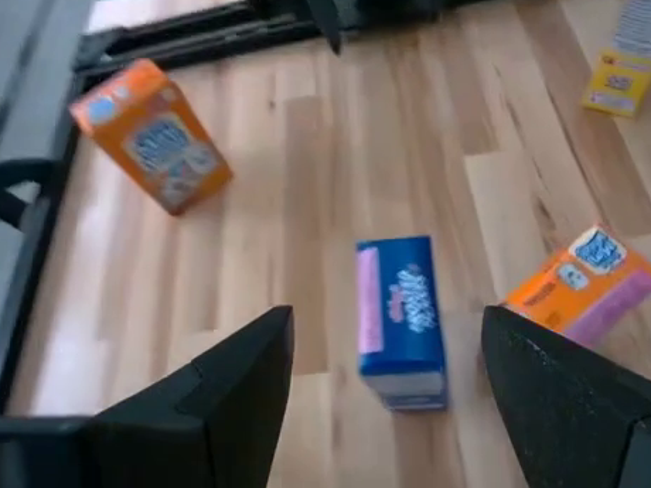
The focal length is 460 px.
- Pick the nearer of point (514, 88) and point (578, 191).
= point (578, 191)
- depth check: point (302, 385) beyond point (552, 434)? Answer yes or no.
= yes
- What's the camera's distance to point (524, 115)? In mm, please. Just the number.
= 412
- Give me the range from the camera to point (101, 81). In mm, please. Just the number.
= 579
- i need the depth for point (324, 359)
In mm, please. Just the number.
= 351
